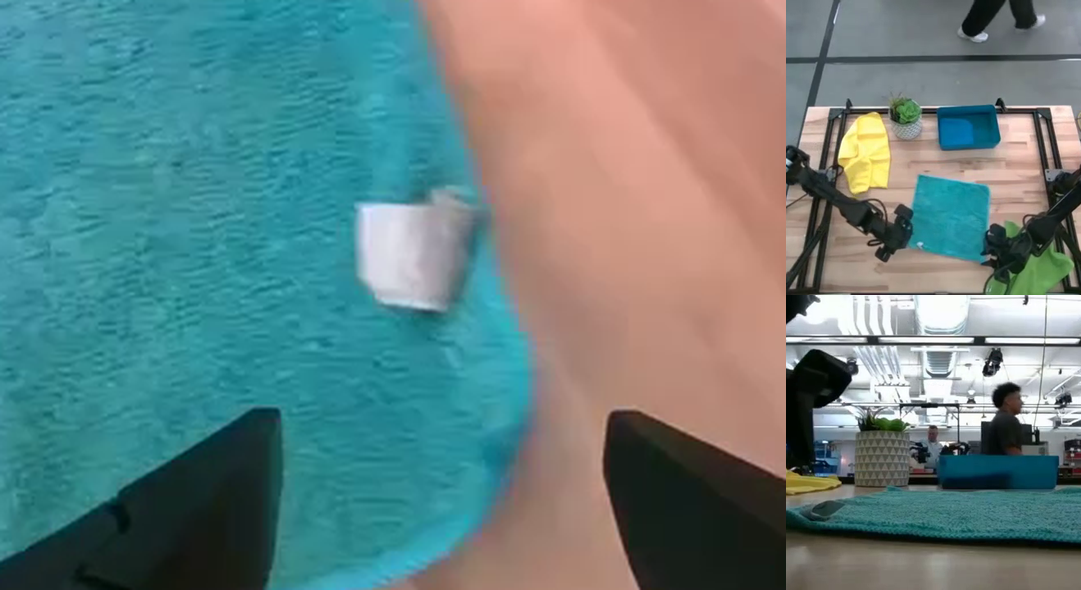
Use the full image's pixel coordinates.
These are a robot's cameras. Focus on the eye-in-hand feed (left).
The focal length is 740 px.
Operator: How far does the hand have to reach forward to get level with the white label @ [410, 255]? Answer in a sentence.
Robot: In the gripper's forward direction, the gap from the tips to the white label @ [410, 255] measures 2.1 in.
